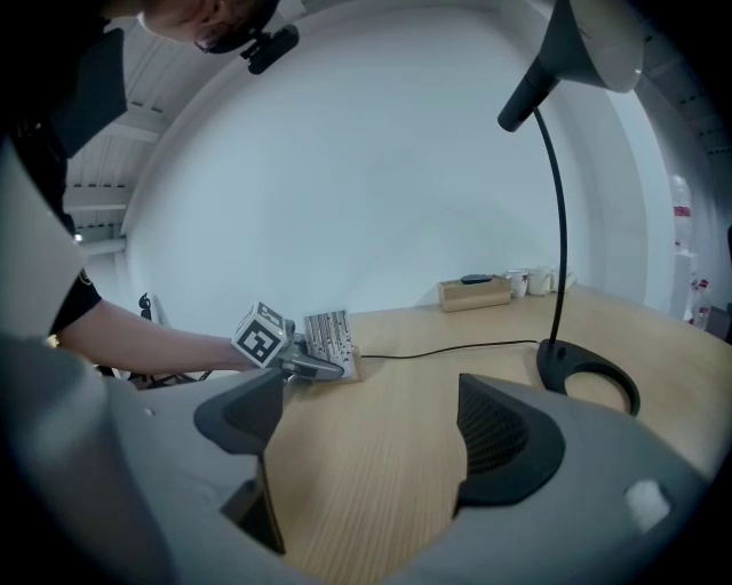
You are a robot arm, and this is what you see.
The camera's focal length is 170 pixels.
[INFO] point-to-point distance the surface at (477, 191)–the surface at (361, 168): 42.4 cm.
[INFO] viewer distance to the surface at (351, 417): 24.1 cm.
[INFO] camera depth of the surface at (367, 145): 53.4 cm.
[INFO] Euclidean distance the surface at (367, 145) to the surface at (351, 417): 80.4 cm.
